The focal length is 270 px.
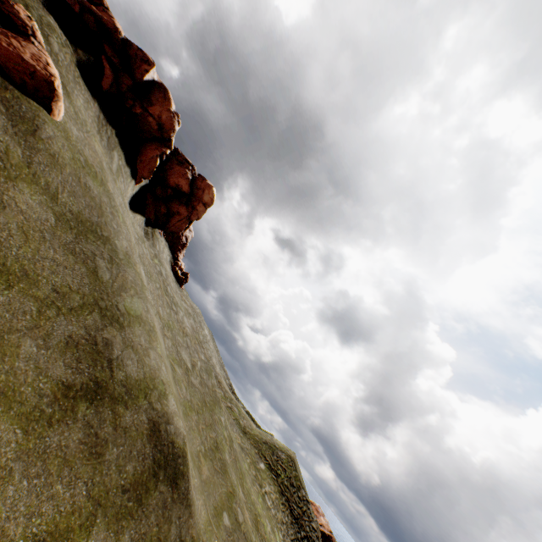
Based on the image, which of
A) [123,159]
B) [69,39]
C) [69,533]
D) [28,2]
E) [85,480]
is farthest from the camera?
[123,159]

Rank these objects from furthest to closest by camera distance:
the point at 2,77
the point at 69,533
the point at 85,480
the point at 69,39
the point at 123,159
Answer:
the point at 123,159 > the point at 69,39 > the point at 2,77 > the point at 85,480 > the point at 69,533

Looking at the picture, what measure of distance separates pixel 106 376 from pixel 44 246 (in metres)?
4.99

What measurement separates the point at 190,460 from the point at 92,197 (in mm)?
13937

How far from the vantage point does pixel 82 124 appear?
13.7m

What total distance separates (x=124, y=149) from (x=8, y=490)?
1934 cm

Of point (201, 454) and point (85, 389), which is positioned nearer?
point (85, 389)

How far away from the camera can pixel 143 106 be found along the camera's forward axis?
19750 millimetres

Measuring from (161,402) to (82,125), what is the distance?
14.1m

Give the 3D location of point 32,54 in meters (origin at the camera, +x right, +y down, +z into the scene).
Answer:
(-8.95, -8.13, 10.18)

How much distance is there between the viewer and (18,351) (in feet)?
24.0

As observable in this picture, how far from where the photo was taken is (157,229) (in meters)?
27.3

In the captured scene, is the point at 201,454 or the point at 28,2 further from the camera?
the point at 201,454

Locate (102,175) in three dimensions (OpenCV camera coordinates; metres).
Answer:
(-8.80, -4.96, 14.12)

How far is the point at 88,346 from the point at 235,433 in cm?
3125

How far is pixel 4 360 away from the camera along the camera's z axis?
6910 millimetres

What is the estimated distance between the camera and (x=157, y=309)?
1986 cm

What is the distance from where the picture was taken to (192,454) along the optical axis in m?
15.9

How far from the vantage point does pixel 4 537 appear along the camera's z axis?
5.59 metres

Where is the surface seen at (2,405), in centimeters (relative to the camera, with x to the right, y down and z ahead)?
(-645, 322, 650)

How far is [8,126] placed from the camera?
868cm

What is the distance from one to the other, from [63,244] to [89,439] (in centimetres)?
675

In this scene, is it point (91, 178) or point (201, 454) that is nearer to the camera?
point (91, 178)
